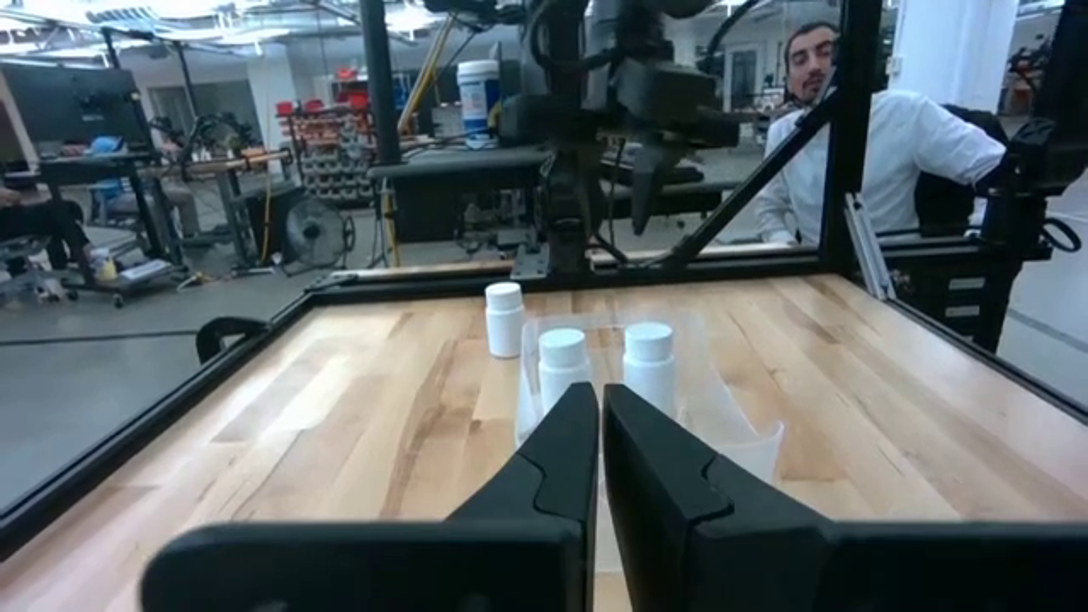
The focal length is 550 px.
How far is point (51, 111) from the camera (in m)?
2.965
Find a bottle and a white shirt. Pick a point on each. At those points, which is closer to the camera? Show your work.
Bottle: pixel (504, 291), depth: about 56.4 cm
White shirt: pixel (923, 141), depth: about 91.2 cm
Depths: 56.4 < 91.2
Closer: bottle
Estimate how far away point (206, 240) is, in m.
3.741
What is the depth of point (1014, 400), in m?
0.446
